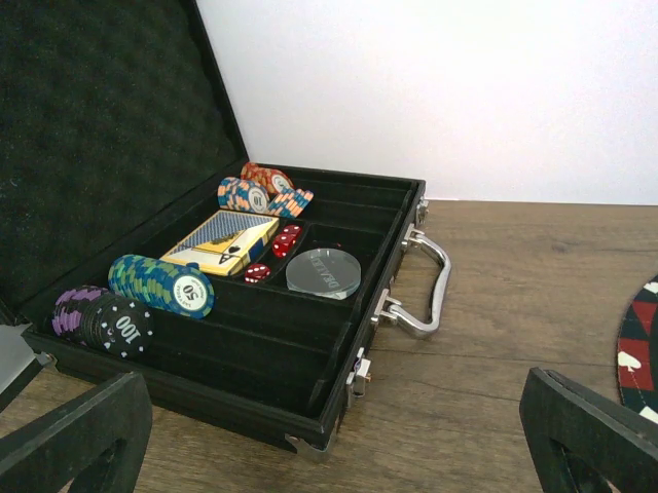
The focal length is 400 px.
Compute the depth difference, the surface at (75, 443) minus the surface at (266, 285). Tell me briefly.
About -23.5 cm.
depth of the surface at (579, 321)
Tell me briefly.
28.3 cm, roughly.
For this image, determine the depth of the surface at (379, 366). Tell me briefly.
About 25.9 cm.
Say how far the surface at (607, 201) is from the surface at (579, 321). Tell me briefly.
Somewhere around 23.5 cm.
